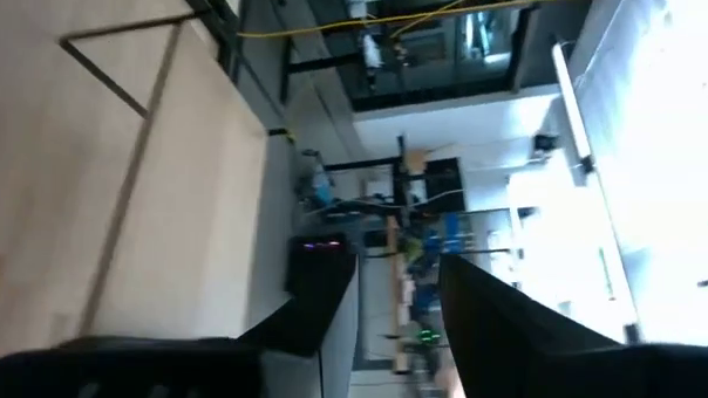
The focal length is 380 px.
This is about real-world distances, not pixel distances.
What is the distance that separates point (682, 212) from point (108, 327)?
3827 millimetres

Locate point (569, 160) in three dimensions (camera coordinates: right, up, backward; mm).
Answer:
(2953, 523, -5078)

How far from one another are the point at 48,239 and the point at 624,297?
116.55 inches

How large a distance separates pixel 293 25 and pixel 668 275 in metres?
4.026

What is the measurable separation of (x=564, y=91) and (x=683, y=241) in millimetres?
1525

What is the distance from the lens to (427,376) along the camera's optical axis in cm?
328.6

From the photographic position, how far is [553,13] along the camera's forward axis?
4374 millimetres

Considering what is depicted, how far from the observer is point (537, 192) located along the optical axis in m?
4.946

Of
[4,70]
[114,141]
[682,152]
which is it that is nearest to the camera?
[4,70]

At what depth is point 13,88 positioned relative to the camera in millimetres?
366

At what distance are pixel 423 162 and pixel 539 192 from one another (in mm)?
2343

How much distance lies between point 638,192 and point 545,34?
7.654 feet

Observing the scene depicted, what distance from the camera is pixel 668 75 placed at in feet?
9.853

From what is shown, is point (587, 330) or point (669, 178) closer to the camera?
point (587, 330)

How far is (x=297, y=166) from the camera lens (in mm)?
3490

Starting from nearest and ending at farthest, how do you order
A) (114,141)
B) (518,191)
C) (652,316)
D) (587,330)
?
(587,330)
(114,141)
(652,316)
(518,191)

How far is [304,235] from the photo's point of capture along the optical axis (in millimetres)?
3245

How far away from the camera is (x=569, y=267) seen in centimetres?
437.5

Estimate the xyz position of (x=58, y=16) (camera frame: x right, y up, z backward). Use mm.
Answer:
(-319, 196, -418)

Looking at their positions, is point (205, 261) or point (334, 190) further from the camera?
point (334, 190)

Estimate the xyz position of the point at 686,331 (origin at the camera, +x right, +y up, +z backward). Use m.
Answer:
(2.633, -1.055, -2.867)

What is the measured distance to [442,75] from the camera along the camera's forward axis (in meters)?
5.355

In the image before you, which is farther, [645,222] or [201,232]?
[645,222]
